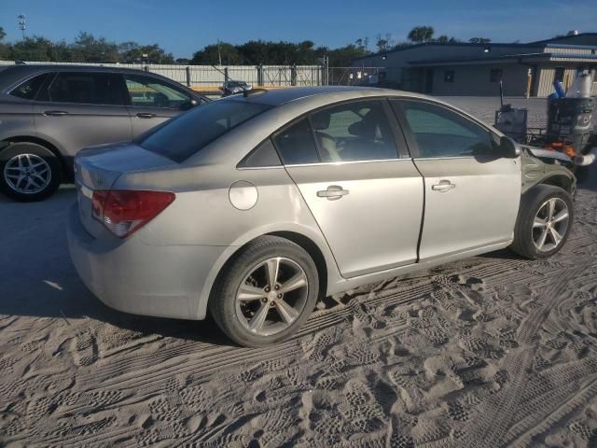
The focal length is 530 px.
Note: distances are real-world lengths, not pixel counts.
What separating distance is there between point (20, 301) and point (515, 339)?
362 centimetres

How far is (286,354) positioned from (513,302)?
1.91m

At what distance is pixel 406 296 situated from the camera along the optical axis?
4.24 metres

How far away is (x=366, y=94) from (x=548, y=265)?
8.15ft

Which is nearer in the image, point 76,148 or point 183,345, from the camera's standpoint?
point 183,345

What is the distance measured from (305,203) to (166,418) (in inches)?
58.2

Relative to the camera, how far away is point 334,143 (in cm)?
368

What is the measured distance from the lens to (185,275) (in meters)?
3.06

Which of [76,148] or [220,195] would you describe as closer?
[220,195]

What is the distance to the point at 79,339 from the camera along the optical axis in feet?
11.5

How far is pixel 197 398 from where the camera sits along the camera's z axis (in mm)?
2918

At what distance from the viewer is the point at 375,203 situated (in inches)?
143

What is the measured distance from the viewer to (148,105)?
300 inches

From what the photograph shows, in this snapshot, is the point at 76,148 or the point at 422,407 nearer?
the point at 422,407

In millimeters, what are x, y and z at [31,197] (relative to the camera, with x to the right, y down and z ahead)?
(-3474, -346, 6859)

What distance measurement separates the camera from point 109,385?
9.89 feet

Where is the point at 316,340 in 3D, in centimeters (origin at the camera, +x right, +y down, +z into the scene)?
(12, 78, 354)

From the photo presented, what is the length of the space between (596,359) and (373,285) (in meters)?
1.72

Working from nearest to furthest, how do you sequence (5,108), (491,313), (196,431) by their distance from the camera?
(196,431) → (491,313) → (5,108)

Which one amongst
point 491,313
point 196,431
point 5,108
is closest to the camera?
point 196,431

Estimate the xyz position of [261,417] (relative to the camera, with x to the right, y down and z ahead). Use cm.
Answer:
(-19, 101, 275)

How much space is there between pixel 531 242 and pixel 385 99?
2029 mm

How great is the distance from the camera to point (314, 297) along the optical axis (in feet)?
11.6
